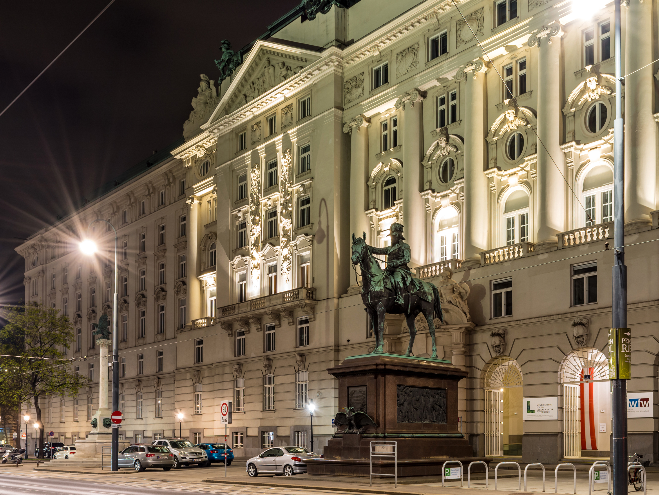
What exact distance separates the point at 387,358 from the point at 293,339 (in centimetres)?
2661

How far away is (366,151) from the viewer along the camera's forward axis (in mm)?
52839

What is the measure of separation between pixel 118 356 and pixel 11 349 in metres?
34.6

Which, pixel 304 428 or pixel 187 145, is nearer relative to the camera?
pixel 304 428

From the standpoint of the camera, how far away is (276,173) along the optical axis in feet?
195

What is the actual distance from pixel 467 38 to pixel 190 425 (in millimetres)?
36556

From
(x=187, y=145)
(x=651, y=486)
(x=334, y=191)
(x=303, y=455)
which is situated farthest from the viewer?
(x=187, y=145)

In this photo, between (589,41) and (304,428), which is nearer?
(589,41)

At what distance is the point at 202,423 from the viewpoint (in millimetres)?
64653

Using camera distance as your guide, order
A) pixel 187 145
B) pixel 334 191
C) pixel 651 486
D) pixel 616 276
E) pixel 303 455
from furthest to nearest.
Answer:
1. pixel 187 145
2. pixel 334 191
3. pixel 303 455
4. pixel 651 486
5. pixel 616 276

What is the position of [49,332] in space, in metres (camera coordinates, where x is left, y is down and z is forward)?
(23.46, 7.08, 72.69)

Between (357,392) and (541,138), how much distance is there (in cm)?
1711

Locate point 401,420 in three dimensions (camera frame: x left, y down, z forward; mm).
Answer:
(-2419, 5822, 29402)

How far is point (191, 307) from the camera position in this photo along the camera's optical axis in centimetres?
6814

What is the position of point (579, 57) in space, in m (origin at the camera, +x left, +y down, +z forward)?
(-11.46, -8.71, 40.00)

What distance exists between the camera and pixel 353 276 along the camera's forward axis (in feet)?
169

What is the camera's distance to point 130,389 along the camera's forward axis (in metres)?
77.8

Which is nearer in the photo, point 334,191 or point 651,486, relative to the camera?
point 651,486

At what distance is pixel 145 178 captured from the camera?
78.0 meters

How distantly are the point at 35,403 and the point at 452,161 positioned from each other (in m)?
38.9

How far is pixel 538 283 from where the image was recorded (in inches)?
1573

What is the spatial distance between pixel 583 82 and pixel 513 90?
4.68 meters

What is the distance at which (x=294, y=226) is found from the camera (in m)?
56.4
